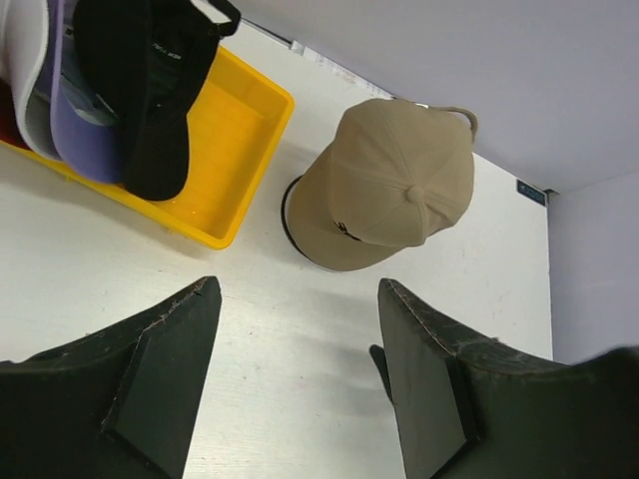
Prompt: my fingertips and the black cap at (145,50), less than 100 mm apart?
(A) No
(B) Yes
Response: (A)

Prompt: Find the left/right offset of the beige cap at (389,185) relative to the tips of the gripper.
(A) left by 82 mm
(B) right by 82 mm
Response: (B)

Prompt: how far in front of the tool tip is the beige cap at (389,185), along the approach
(A) 77 mm
(B) 128 mm
(C) 353 mm
(D) 213 mm
Response: (D)

